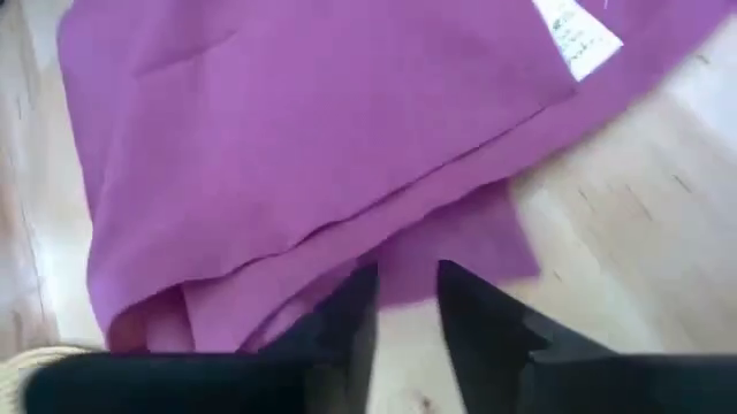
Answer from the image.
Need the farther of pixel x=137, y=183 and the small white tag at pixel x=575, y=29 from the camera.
pixel x=137, y=183
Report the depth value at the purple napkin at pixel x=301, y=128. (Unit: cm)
15
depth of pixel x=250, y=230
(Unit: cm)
15
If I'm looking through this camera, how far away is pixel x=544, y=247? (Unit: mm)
117
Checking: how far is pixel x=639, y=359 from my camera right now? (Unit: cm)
4
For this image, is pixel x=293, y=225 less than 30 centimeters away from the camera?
Yes.
